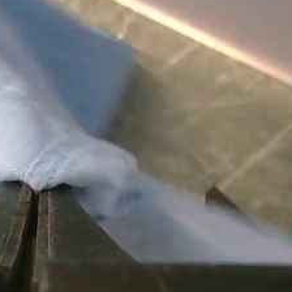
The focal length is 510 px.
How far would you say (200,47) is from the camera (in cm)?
61.8

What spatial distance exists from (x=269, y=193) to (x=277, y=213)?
0.021 meters

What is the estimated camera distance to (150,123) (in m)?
0.590

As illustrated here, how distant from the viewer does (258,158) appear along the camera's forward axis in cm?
56.8

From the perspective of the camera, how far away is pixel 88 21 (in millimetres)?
642

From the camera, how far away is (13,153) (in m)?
0.131

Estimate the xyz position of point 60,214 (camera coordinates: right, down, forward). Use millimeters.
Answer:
(-17, 13, 100)

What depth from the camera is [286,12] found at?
0.499m

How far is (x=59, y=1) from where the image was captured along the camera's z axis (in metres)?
0.657

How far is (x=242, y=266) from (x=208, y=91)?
0.570 m

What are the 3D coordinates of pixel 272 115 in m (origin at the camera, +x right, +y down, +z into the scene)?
(0.134, -0.034, 0.583)

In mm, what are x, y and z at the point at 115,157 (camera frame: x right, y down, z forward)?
(-9, 3, 143)

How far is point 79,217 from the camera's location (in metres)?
0.099

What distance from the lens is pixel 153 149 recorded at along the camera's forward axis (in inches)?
22.79

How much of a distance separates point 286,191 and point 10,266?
506 millimetres

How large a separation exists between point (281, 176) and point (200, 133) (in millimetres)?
93
